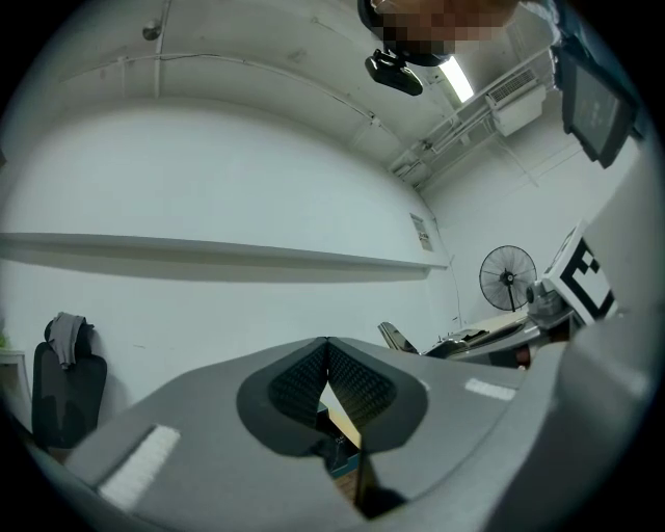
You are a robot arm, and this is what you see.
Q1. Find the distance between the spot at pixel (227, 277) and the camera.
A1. Roughly 76.2 cm.

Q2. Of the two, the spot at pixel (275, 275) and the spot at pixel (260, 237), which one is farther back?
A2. Looks like the spot at pixel (275, 275).

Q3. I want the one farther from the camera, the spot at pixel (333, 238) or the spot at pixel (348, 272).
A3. Looks like the spot at pixel (348, 272).

